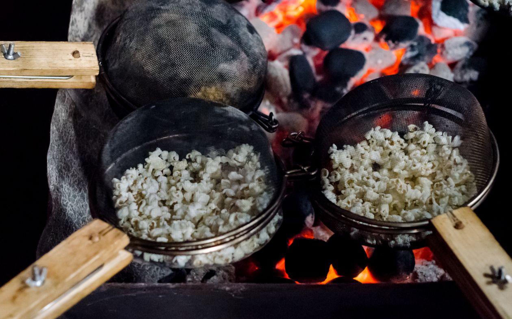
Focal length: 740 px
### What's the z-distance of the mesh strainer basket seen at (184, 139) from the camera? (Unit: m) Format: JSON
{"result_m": 0.822}

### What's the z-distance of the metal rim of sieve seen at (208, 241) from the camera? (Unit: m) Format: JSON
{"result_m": 0.709}

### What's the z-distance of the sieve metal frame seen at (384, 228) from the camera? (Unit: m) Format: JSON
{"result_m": 0.733}

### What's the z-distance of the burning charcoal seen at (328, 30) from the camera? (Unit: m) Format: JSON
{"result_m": 0.958}

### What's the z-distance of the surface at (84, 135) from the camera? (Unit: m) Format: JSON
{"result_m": 0.903}

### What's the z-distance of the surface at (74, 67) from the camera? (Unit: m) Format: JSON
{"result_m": 0.729}

